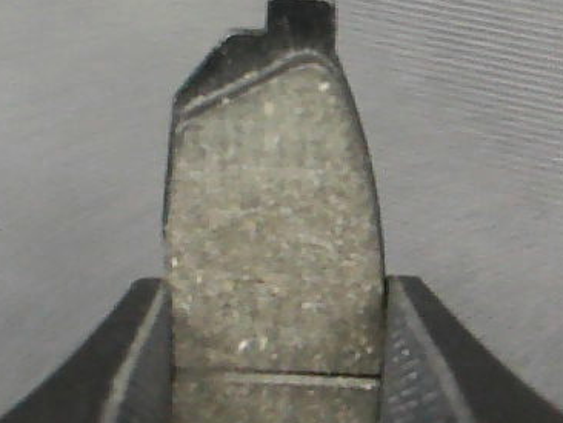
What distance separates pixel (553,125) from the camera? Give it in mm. 226 millimeters or so.
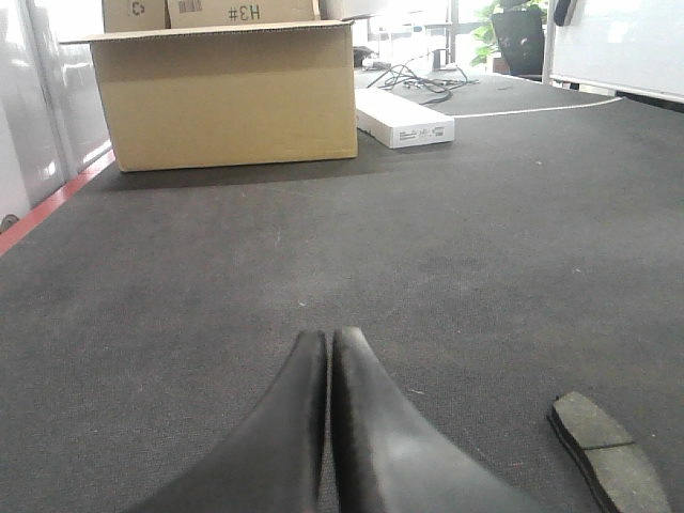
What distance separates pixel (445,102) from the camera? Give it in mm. 1600 millimeters or so.
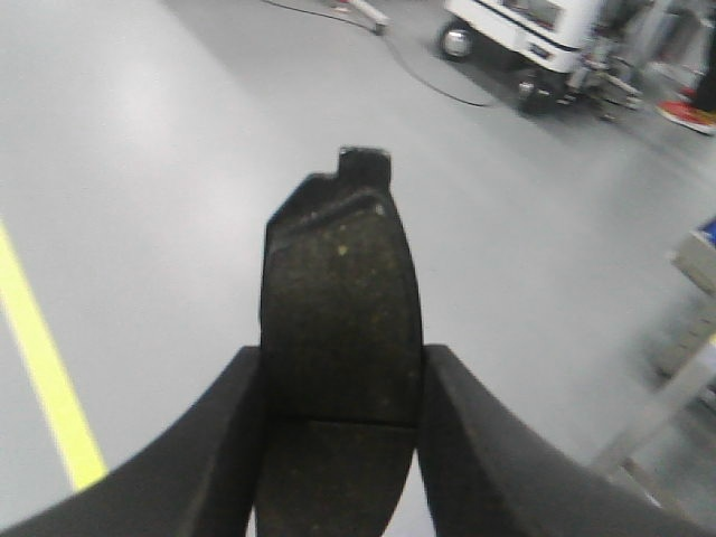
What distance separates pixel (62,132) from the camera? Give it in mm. 1800 millimeters or so.
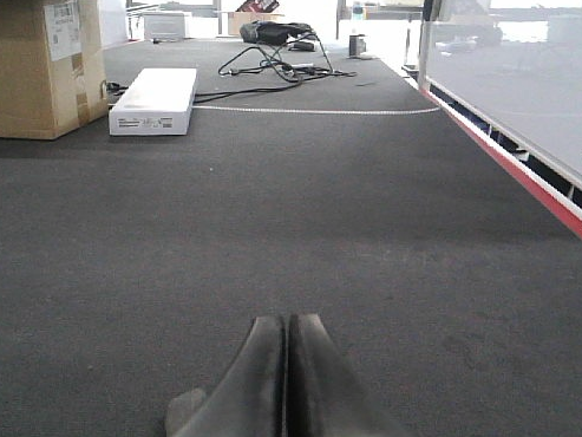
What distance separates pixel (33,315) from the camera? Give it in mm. 489 millimeters or so.
